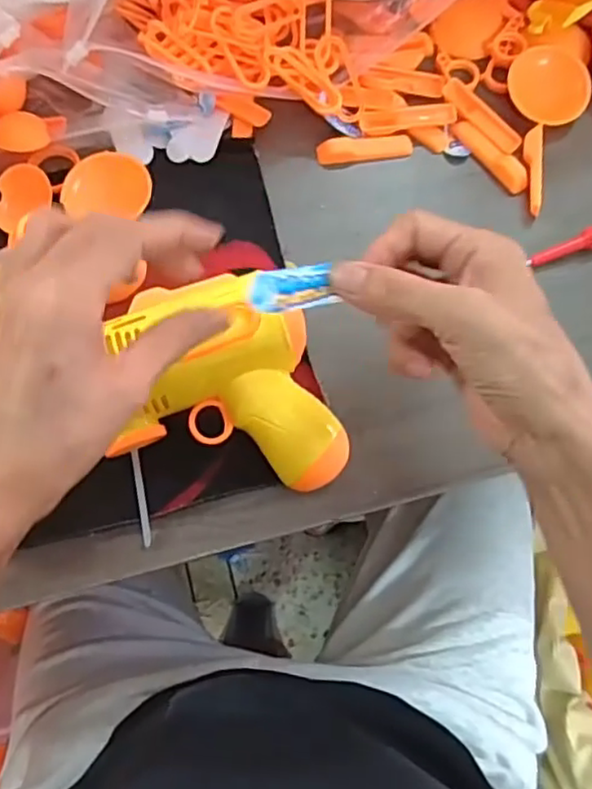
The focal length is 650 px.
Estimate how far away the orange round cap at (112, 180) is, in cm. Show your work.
Edges: (62, 185), (152, 184)
True size ≈ 5.7 cm
Size in pixels = √((152 - 62)² + (185 - 184)²) = 90 px
Distance from the camera = focal length · true size / size in pixels = 650 · 5.7 / 90 = 41.2 cm
